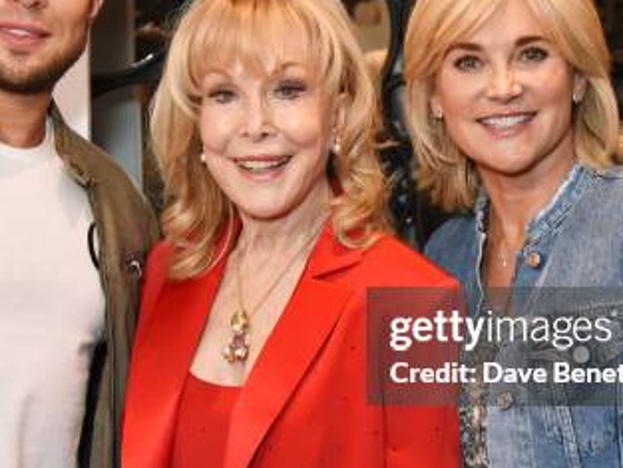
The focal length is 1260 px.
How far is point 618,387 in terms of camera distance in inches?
81.9

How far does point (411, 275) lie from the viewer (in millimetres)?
2120

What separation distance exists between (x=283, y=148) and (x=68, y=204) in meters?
0.51

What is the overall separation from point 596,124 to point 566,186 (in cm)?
14

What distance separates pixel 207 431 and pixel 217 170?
1.53 ft

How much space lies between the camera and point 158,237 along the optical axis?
2.72 m

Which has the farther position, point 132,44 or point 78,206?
point 132,44

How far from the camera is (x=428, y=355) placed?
82.5 inches

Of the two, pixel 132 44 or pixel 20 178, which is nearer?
pixel 20 178

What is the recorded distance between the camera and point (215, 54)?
87.7 inches

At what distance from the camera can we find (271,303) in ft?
7.37

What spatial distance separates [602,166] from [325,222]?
1.64 ft

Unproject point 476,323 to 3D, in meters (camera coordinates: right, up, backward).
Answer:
(0.29, -0.16, -2.25)

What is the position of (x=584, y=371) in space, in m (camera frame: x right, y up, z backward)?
(0.45, -0.23, -2.11)

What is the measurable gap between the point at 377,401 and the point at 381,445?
7cm

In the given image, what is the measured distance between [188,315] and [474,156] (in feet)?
1.94

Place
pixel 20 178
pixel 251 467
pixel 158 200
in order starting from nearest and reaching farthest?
1. pixel 251 467
2. pixel 20 178
3. pixel 158 200

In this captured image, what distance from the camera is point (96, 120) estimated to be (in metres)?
3.51

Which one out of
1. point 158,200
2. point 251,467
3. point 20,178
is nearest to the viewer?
point 251,467

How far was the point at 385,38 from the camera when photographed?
3.41 meters

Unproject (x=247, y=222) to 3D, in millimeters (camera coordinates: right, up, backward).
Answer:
(-119, 22, -2349)

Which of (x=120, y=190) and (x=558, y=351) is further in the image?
(x=120, y=190)

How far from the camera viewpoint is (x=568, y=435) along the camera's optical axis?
2091mm
